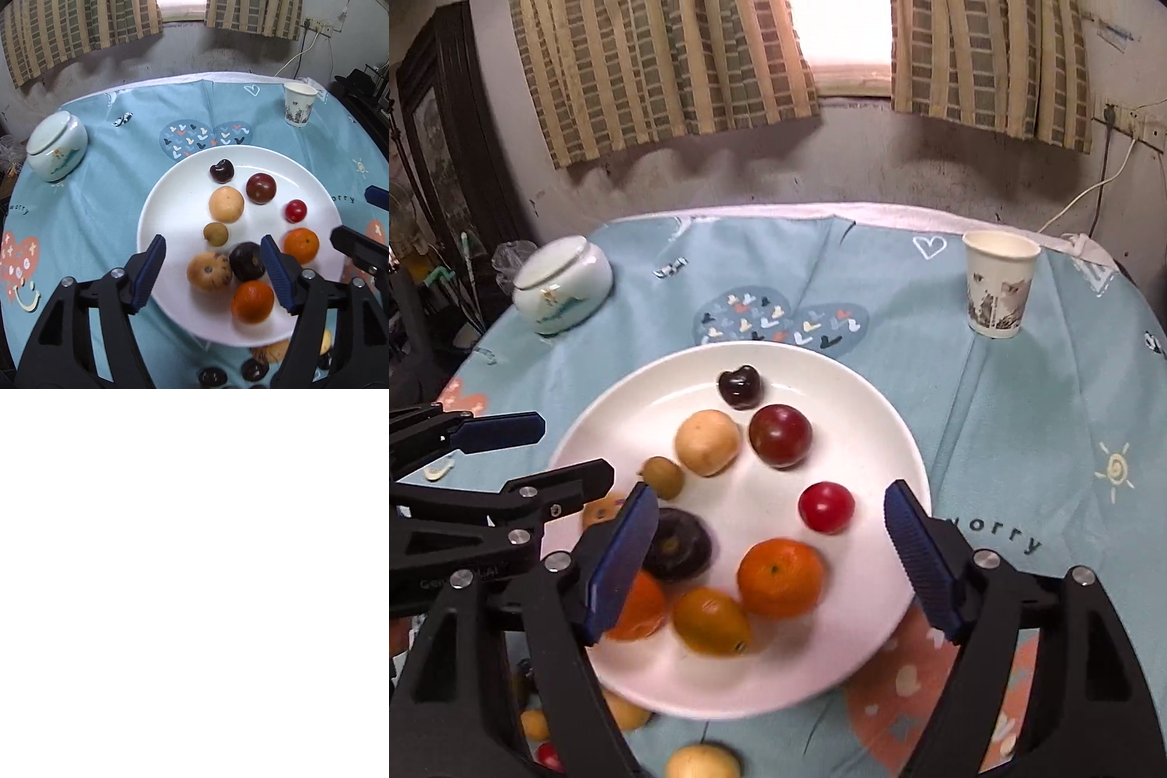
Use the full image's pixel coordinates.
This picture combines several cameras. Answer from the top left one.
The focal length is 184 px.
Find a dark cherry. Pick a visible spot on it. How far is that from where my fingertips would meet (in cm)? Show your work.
Where the fingertips would meet: pixel (212, 238), depth ≈ 13.1 cm
Dark cherry: pixel (222, 171), depth ≈ 24.0 cm
Ahead = object depth − fingertip depth = 24.0 − 13.1 = 10.9 cm
Right of the fingertips ≈ 1.3 cm
Down from the fingertips ≈ -5.9 cm
Straight-line distance = √(ahead² + right² + down²) = √(10.9² + 1.3² + (-5.9)²) = 12.5 cm
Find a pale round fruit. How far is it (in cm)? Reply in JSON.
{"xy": [226, 204], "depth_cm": 20.9}
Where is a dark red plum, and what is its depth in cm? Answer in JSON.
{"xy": [261, 188], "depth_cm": 21.9}
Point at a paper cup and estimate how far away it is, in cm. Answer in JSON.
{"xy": [299, 105], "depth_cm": 30.4}
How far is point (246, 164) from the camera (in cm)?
26.3
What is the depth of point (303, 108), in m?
0.309
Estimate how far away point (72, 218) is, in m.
0.215
